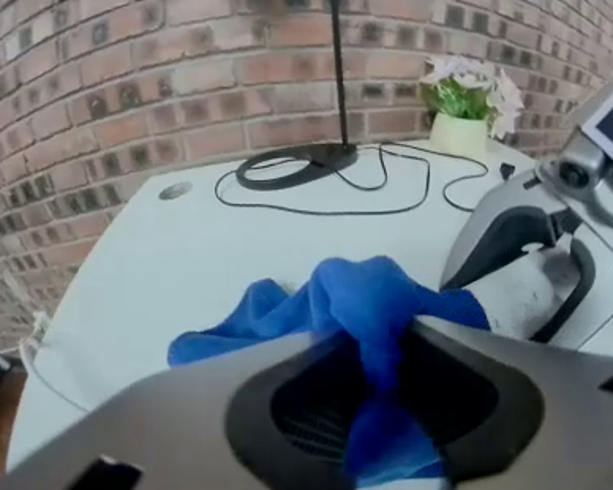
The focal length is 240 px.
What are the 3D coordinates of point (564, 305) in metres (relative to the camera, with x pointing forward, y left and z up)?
(0.084, -0.138, -0.044)

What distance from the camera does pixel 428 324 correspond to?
0.292 feet

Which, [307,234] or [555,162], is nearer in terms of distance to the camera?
[555,162]

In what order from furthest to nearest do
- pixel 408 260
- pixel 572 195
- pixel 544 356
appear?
1. pixel 408 260
2. pixel 572 195
3. pixel 544 356

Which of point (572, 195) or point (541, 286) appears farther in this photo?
point (541, 286)

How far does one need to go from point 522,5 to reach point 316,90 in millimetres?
575

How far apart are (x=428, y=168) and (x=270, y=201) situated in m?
0.26

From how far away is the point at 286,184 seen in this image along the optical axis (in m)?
0.35

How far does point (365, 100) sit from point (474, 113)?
218 mm

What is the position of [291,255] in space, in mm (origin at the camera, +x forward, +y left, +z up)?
(247, 15, -10)

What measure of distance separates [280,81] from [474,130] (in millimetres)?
379

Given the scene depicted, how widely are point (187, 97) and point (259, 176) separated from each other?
207 millimetres

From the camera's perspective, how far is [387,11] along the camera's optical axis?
0.29m

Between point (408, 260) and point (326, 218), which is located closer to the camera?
point (408, 260)

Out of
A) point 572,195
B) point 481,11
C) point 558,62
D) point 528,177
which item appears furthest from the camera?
point 558,62

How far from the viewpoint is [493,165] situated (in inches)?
13.10

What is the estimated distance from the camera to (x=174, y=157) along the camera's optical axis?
0.45m

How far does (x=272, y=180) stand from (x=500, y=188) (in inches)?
11.65

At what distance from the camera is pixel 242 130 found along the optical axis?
1.413 feet

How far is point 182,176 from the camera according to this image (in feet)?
1.44

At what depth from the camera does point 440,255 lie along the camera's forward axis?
210mm

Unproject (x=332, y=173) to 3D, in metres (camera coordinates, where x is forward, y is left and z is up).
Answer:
(0.369, -0.039, 0.115)

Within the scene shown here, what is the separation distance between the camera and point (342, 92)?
33.3 cm
